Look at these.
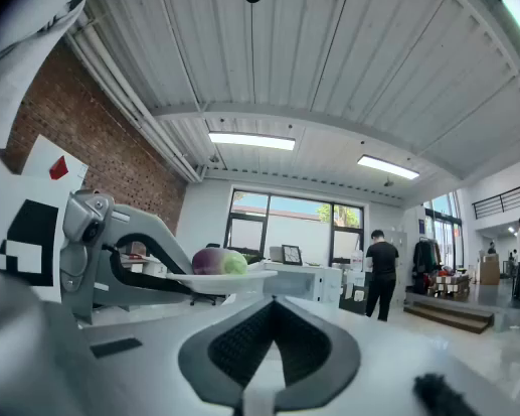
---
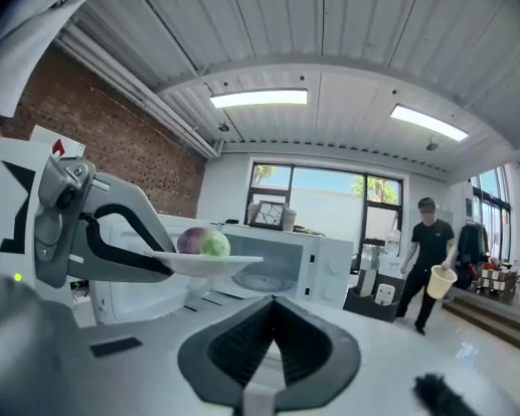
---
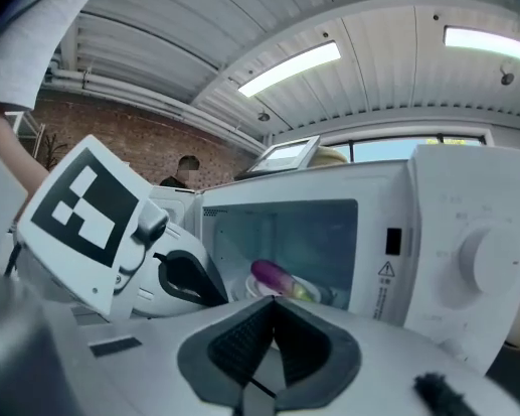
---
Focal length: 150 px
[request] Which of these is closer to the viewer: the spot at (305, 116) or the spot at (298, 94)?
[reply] spot at (298, 94)
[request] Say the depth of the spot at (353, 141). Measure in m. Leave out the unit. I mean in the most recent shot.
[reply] 2.35
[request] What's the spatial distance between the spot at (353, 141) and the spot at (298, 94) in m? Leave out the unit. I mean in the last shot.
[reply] 1.28
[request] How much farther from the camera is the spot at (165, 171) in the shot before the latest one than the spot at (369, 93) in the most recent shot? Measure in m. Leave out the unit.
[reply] 0.92
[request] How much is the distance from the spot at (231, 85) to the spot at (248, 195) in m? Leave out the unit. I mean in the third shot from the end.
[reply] 2.41
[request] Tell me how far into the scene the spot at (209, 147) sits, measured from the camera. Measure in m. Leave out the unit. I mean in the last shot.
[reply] 2.58
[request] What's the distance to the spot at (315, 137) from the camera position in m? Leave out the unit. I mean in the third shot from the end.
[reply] 2.11
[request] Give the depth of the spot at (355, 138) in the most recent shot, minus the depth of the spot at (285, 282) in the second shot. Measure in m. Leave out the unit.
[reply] 1.80
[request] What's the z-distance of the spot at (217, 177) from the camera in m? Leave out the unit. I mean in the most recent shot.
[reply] 2.73
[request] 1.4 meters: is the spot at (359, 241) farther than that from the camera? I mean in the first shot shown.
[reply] Yes.
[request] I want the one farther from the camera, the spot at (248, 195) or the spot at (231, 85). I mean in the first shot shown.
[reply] spot at (248, 195)
